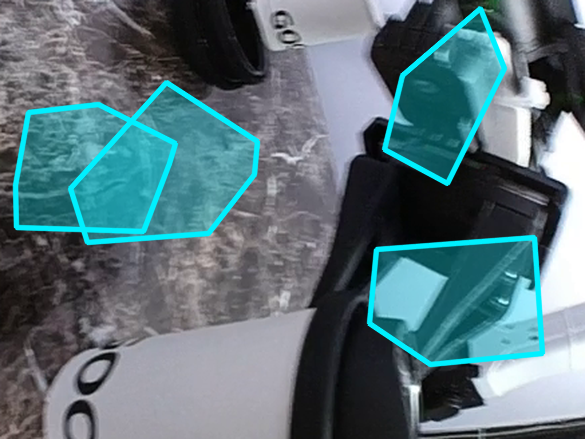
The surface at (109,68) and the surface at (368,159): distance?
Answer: I'd say 133 millimetres.
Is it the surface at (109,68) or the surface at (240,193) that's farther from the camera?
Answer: The surface at (240,193) lies farther out.
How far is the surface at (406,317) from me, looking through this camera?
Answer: I'd estimate 690 millimetres.
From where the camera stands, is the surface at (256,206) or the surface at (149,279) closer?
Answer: The surface at (149,279) is closer.
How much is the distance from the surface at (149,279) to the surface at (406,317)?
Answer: Just about 550 millimetres.
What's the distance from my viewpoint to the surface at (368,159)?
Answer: Around 198 millimetres.
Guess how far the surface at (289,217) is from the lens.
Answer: 406 millimetres, roughly.
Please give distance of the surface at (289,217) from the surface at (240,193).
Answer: 92 millimetres
